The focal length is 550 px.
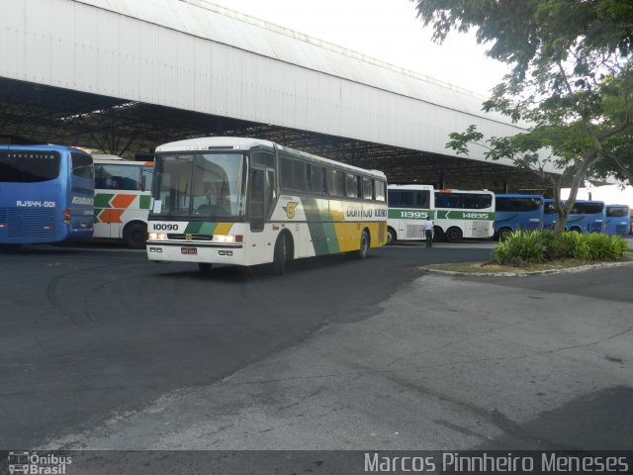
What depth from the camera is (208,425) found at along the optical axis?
13.6 feet

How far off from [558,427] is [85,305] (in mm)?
7117

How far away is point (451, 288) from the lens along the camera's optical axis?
38.6 ft

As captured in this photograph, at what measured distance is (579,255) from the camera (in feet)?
55.2

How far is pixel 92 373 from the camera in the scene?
532cm

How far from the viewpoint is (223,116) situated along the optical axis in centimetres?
2173

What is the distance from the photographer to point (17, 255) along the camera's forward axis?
16.5 meters

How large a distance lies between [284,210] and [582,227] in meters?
30.8

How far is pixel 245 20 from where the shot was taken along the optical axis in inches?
973

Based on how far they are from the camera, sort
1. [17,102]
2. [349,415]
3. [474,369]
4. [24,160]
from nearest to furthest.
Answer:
1. [349,415]
2. [474,369]
3. [24,160]
4. [17,102]

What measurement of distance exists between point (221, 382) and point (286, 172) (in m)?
8.62

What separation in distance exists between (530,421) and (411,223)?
24691 millimetres

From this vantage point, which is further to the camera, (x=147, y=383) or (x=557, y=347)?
(x=557, y=347)

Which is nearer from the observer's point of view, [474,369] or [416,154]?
[474,369]

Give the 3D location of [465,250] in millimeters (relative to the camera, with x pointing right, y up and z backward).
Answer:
(6488, -582, -23969)

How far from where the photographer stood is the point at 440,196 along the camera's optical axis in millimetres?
32188

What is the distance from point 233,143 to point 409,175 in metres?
41.4

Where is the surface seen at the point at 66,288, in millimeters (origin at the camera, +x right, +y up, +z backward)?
(-4644, -947, -10227)

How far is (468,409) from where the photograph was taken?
4590 mm

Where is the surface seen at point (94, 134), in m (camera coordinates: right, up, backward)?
(-12.40, 5.77, -30.72)

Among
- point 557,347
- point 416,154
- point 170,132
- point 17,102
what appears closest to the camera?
point 557,347

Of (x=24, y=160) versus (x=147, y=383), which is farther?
(x=24, y=160)

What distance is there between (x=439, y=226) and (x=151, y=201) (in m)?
23.0
